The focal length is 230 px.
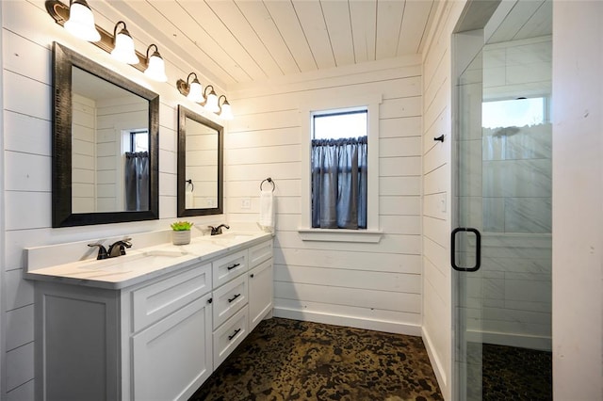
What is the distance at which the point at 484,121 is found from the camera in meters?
1.24

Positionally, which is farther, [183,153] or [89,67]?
[183,153]

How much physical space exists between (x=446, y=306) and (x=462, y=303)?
13 cm

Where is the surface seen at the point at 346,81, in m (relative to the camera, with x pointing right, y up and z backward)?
(0.43, 1.14, -2.22)

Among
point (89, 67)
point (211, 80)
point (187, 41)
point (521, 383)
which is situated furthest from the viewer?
point (211, 80)

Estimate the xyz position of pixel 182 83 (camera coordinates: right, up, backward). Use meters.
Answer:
(-0.99, 0.98, -1.94)

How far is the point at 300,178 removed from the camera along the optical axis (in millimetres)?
2342

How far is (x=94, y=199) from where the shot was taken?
1.33m

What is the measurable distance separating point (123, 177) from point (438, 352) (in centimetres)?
239

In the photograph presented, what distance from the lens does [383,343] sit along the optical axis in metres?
1.98

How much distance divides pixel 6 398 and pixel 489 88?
2.71 metres

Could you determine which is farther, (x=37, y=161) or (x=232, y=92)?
(x=232, y=92)

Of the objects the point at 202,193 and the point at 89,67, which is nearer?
the point at 89,67

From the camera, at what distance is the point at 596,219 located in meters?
0.41

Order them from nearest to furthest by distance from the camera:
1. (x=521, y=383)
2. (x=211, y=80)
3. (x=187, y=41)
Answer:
(x=521, y=383), (x=187, y=41), (x=211, y=80)

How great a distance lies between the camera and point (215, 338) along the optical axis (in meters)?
1.50

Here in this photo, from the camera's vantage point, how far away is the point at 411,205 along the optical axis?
2.08m

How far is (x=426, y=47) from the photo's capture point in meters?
1.87

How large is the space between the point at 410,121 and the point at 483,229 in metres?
1.19

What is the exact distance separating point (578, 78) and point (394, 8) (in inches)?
59.9

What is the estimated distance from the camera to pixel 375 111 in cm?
213

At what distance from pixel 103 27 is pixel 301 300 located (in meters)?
2.54

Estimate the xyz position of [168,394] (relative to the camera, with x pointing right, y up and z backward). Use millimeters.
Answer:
(-674, -984, -1178)
